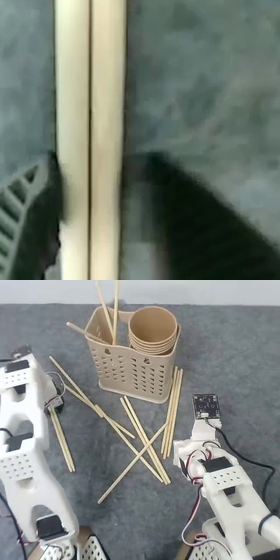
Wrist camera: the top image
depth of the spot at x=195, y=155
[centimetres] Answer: 12.0
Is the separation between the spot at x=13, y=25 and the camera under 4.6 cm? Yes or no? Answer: No
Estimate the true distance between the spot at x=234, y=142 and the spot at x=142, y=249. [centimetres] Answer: 3.0
